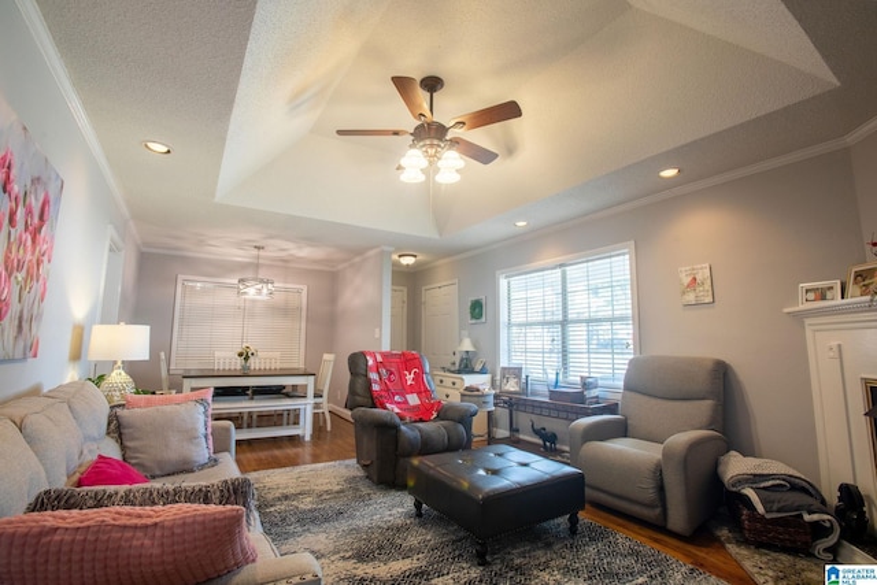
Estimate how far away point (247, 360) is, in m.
5.39
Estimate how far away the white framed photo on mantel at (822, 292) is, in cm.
280.7
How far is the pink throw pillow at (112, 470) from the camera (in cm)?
163.0
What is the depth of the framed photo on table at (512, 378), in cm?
486.7
